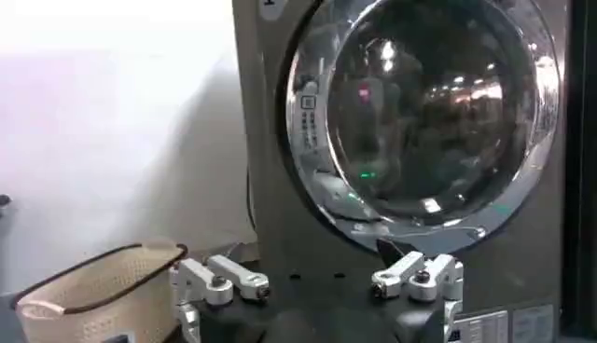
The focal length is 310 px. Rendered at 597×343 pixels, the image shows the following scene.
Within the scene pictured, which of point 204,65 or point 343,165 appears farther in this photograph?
point 204,65

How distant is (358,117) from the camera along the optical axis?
1.878ft

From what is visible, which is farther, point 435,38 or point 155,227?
point 155,227

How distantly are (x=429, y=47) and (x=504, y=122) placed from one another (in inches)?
8.16

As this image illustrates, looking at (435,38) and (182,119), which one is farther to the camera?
(182,119)

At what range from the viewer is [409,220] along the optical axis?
56.3 cm

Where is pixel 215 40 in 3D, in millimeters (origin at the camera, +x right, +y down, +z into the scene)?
(-361, -582, 1358)

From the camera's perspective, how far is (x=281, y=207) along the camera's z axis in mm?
564

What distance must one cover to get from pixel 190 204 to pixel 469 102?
1.21 m

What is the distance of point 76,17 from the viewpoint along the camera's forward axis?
1.24 metres

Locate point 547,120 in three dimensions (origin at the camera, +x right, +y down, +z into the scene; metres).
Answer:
(0.466, -0.095, 0.568)

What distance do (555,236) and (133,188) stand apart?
1457mm

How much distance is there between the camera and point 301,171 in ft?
1.68

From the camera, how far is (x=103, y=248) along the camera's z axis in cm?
138.5

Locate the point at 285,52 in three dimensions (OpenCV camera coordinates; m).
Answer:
(-0.018, -0.198, 0.509)

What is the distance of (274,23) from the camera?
506mm

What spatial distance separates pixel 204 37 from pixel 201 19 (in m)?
0.08

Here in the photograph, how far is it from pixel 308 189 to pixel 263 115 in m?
0.15

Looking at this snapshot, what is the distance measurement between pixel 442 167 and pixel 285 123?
1.088ft

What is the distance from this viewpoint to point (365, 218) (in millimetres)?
533

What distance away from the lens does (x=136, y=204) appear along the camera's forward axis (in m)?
1.38
